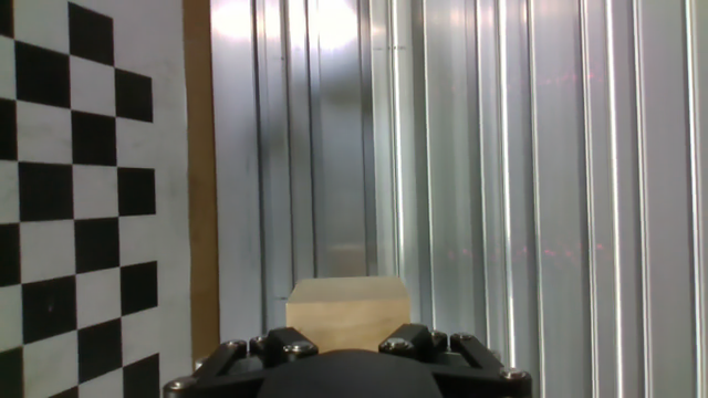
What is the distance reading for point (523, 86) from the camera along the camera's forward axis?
1.224 ft

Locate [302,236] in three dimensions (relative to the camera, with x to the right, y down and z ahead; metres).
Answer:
(-0.041, 0.031, 0.374)

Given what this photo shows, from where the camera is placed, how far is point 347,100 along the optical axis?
0.374m

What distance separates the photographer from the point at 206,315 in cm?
36.2

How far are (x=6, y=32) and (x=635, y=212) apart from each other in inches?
15.95

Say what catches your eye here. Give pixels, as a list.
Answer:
- block (345, 304)

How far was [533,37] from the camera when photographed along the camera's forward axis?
373 mm

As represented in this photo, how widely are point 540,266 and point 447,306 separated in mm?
75

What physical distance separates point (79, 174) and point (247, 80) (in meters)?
0.146

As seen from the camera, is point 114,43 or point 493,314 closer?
point 114,43

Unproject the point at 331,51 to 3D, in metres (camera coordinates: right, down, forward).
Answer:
(-0.019, -0.107, 0.375)

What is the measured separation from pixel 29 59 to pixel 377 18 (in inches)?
8.98

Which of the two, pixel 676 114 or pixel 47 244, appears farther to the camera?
pixel 676 114

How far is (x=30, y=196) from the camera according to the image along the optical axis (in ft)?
0.796

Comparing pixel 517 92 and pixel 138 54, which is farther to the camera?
pixel 517 92

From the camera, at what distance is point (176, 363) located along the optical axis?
0.333 meters

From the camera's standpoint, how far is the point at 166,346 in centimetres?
32.5

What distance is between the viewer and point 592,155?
37.2 cm
